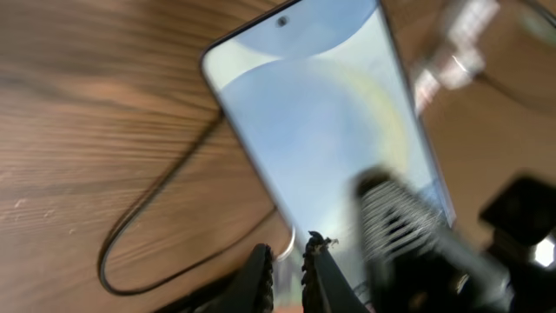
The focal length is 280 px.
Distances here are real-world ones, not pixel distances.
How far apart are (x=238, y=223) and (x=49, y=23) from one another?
1.058 feet

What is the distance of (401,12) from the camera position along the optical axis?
0.296 metres

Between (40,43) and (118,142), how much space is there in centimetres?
6.8

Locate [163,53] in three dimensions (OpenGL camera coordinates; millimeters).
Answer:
(-62, 56, -151)

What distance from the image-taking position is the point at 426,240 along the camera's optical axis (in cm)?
13.7

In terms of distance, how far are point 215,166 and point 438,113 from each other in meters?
0.778

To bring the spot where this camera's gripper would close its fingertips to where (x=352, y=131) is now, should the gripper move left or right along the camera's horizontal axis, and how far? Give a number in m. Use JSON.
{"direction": "right", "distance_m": 0.033}

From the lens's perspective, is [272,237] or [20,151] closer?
[20,151]

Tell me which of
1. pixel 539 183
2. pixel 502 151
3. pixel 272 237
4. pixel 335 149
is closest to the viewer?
pixel 335 149

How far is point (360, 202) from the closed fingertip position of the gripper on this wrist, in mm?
59

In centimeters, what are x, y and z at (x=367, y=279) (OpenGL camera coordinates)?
(4.5, -6.3, -14.3)

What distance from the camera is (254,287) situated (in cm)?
6.4

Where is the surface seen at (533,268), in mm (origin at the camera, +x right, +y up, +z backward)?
(131, -57, -144)

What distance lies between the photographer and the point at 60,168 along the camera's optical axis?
0.513 ft

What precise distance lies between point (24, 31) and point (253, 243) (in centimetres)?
45.1

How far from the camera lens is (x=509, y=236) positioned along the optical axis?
14.9cm

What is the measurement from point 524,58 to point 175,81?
2.967 ft

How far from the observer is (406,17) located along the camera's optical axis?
310 millimetres

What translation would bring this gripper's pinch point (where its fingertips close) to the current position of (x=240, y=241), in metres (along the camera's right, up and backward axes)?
(-0.061, -0.101, -0.356)

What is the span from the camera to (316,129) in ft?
0.407

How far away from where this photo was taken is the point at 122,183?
0.642 feet

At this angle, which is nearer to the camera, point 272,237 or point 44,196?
point 44,196

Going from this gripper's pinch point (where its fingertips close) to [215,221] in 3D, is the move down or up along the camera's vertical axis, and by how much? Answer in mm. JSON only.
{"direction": "down", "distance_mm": 44}

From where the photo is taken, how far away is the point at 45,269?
204mm

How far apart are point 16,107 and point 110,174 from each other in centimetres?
7.0

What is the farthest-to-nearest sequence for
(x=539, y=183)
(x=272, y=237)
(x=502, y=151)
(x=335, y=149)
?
(x=502, y=151) > (x=272, y=237) > (x=539, y=183) > (x=335, y=149)

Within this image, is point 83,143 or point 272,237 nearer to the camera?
point 83,143
